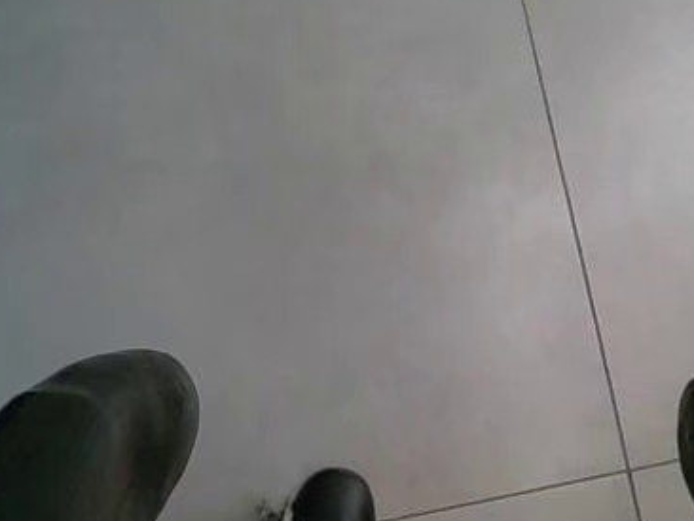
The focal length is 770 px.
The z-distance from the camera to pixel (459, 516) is 61.7 centimeters.
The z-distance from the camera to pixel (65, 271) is 66.2 centimeters.
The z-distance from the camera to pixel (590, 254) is 63.9 centimeters.
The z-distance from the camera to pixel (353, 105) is 66.6 centimeters.
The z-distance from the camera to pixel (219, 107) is 67.1 centimeters.
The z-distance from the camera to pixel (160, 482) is 9.2 centimeters.
